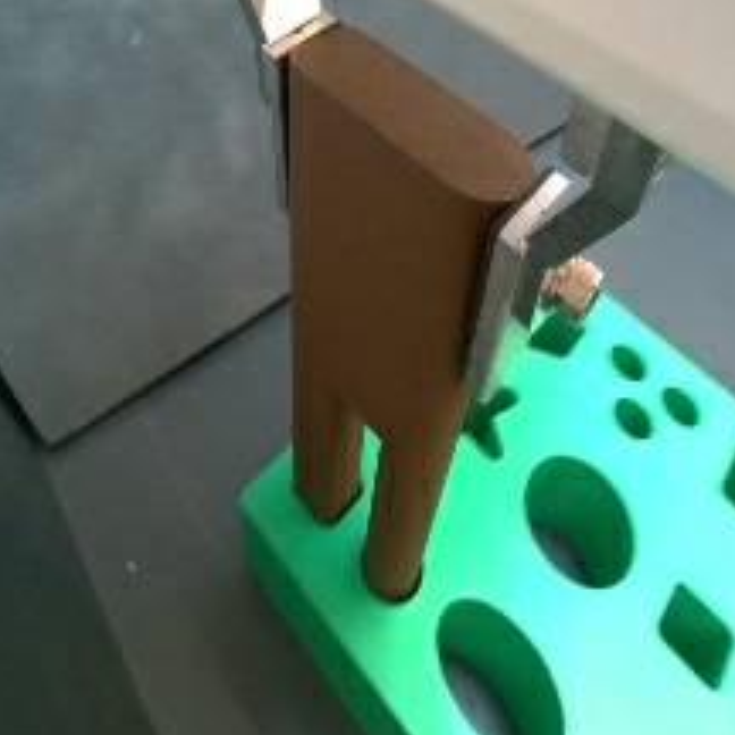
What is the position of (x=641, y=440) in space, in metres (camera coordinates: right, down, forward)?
(0.141, 0.028, 0.276)

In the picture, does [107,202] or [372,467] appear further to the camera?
[107,202]

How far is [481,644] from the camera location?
0.789ft

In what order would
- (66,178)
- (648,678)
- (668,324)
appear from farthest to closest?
(668,324)
(66,178)
(648,678)

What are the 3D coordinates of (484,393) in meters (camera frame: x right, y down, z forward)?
(0.029, 0.005, 0.132)

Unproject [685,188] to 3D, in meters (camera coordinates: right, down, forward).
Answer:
(0.302, -0.127, 0.508)

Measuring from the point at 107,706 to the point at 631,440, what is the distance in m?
0.255

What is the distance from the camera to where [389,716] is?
201 millimetres

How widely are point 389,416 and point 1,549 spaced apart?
137 millimetres

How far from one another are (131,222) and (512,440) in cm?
23.1

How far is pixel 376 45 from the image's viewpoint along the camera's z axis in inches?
5.27

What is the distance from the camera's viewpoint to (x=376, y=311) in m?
0.143

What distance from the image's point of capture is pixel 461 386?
5.63 inches

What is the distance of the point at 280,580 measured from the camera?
0.233 metres

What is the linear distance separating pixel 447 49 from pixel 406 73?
0.345 metres

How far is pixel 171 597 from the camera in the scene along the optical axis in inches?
10.15

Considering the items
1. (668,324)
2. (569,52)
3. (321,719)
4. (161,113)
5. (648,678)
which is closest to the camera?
(569,52)

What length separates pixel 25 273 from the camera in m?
0.277

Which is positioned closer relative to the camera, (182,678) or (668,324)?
(182,678)

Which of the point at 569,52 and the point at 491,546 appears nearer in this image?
the point at 569,52

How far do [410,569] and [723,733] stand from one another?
131 mm

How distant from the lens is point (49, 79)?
0.281 m

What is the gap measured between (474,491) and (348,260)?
0.137m
